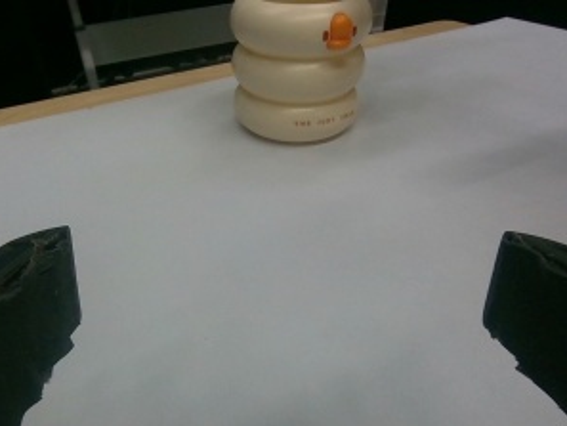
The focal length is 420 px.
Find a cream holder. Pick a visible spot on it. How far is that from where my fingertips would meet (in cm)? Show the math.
Where the fingertips would meet: pixel (277, 257), depth ~ 11.4 cm
Cream holder: pixel (298, 73), depth ~ 28.7 cm
Forward = object depth - fingertip depth = 28.7 - 11.4 = 17.3 cm
Right of the fingertips ~ 2.9 cm
Down from the fingertips ~ -11.6 cm
Total distance = sqrt(forward**2 + right**2 + down**2) = sqrt(17.3**2 + 2.9**2 + (-11.6)**2) = 21.0 cm
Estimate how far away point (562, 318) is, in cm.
7.0
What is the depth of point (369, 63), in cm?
46.4
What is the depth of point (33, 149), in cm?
33.3
